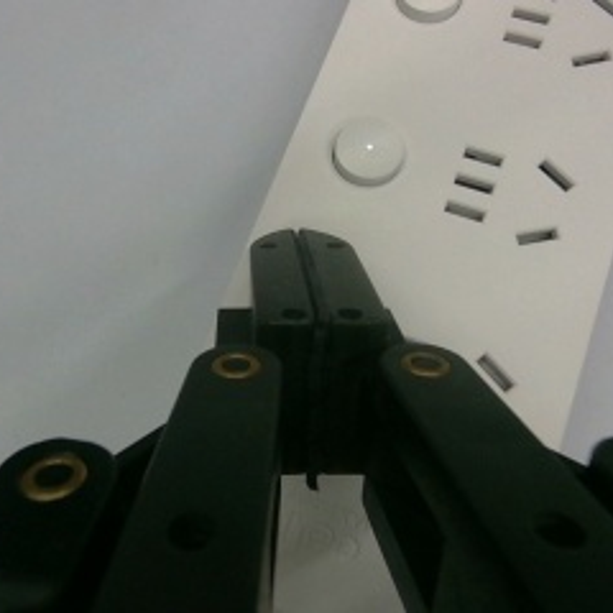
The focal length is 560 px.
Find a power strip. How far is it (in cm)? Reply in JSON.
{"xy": [458, 162], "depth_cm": 11.9}
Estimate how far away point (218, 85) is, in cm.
16.8
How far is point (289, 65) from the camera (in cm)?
16.6
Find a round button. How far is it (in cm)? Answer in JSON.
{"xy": [369, 146], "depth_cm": 12.1}
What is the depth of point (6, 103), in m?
0.175
